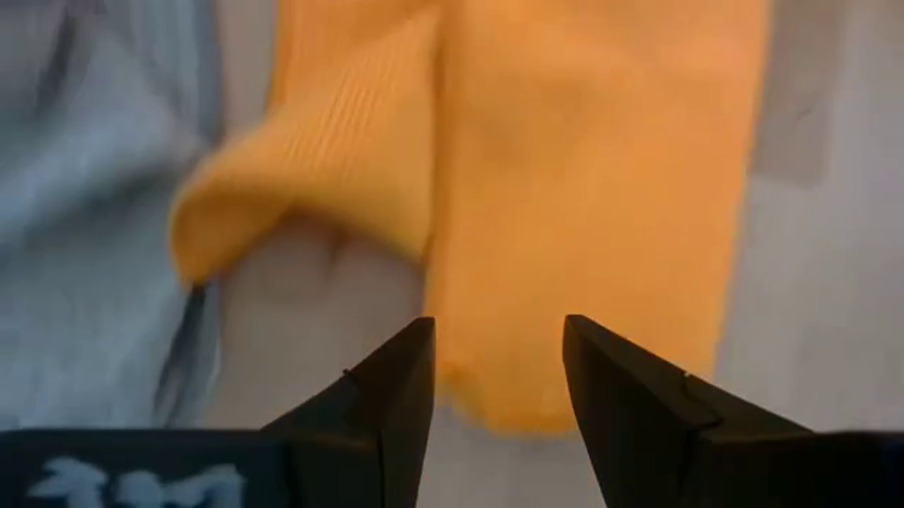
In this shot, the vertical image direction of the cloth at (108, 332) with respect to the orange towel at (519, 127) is down.
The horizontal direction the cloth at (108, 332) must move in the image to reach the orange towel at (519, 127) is right.
